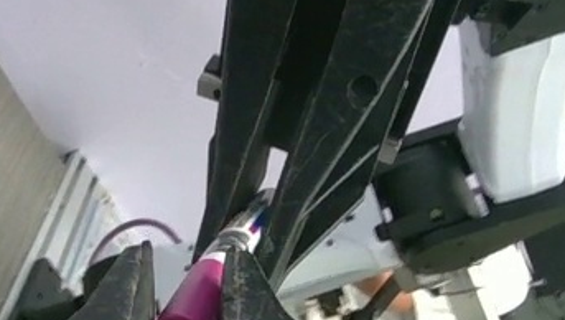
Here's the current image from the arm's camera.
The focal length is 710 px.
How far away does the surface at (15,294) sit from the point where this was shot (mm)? approx. 638 mm
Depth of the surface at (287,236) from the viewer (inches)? approx. 8.2 in
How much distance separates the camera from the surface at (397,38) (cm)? approx. 20.3 cm
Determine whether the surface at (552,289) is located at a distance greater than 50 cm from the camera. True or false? true
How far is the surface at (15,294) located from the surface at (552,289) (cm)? approx. 77.0 cm
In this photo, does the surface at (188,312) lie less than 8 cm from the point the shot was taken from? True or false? false
